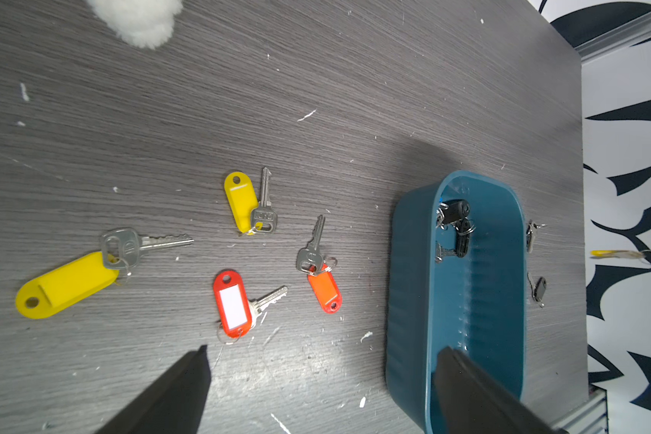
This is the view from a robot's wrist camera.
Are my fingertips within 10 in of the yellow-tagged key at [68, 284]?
Yes.
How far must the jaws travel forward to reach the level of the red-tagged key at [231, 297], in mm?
Estimated 91 mm.
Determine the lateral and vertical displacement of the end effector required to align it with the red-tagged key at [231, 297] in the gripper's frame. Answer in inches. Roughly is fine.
Move the gripper 3 in to the left and 2 in down.
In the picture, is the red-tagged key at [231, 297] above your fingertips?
Yes.
